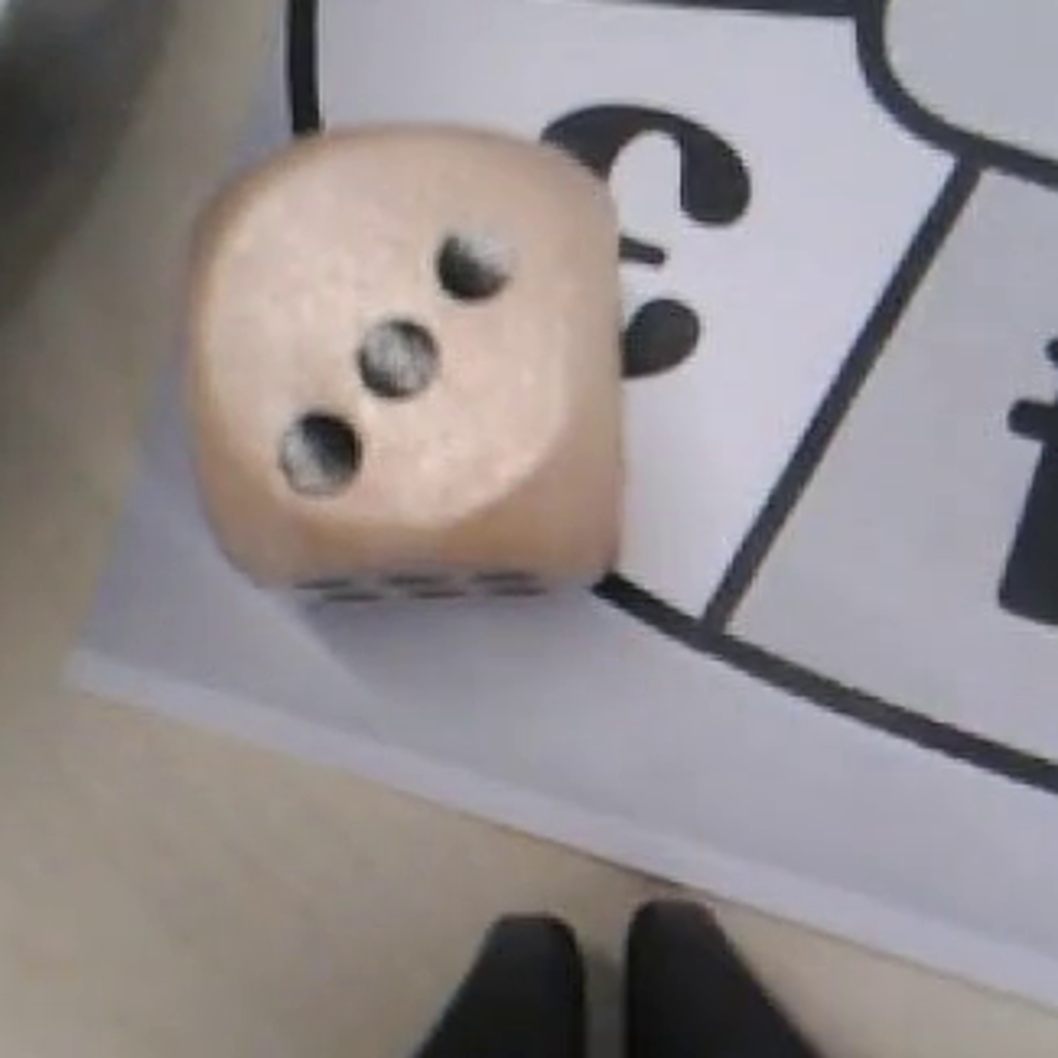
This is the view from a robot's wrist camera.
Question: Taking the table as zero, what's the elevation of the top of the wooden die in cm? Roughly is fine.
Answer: about 3 centimeters

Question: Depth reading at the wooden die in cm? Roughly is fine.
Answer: about 11 centimeters

